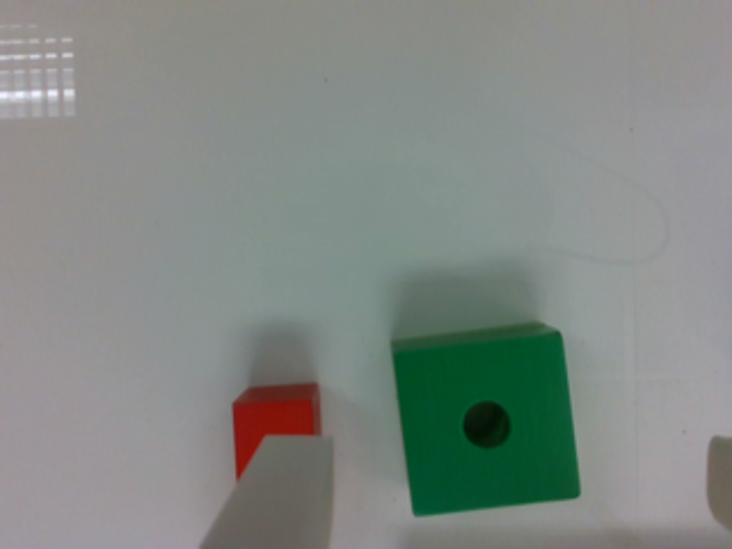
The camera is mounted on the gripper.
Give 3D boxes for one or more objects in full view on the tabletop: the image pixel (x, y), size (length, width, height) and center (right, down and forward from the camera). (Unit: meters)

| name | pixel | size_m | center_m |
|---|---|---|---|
| green cube with hole | [486, 415] | [0.061, 0.059, 0.029] | [0.042, 0.051, 0.262] |

